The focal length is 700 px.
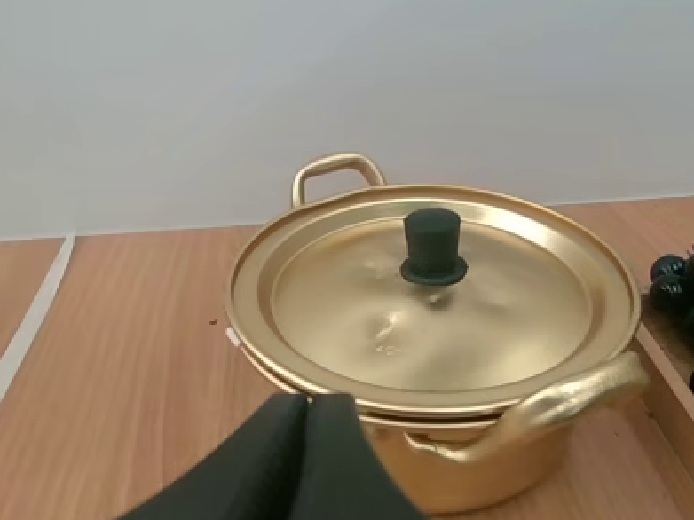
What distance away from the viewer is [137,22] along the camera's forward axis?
42.9 cm

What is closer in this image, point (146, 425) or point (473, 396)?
point (473, 396)

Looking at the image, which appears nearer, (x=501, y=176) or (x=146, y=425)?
(x=146, y=425)

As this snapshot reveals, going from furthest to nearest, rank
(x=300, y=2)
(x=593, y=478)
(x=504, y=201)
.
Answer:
(x=300, y=2) → (x=504, y=201) → (x=593, y=478)

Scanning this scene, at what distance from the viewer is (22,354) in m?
0.388

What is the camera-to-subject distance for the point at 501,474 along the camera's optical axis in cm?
26.0

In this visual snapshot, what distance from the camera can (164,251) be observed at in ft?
1.571

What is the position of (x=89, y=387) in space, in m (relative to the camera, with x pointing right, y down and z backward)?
(-0.131, 0.065, -0.361)

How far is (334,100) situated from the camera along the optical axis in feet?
1.518

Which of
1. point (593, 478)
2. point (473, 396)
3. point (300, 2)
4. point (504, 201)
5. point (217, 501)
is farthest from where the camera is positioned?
point (300, 2)

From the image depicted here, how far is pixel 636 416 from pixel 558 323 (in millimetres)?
91

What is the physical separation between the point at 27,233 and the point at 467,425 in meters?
0.389

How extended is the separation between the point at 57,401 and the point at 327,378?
0.178m

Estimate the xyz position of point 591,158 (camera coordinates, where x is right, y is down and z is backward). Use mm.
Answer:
(179, -74, -497)

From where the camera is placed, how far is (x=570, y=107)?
0.476 metres

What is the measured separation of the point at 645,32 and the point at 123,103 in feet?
1.147

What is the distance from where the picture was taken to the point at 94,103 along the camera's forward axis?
45.5cm

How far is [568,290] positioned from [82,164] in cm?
33.9

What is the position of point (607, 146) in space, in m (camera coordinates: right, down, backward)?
(0.190, -0.083, -0.493)

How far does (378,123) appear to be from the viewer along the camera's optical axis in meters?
0.474

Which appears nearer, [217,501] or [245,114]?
[217,501]

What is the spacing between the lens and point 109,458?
1.043ft

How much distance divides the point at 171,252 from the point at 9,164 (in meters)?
0.122
